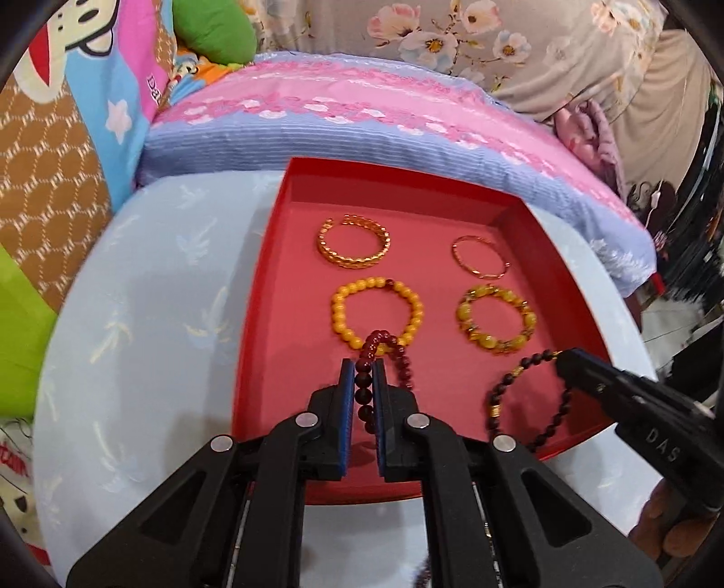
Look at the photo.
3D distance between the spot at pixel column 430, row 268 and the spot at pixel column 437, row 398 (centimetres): 10.9
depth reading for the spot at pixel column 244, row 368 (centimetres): 11.0
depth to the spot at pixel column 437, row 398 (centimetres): 16.0
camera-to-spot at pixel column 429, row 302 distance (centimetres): 20.5
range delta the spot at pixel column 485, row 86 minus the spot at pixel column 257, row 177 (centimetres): 56.1
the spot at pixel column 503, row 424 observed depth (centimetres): 15.3
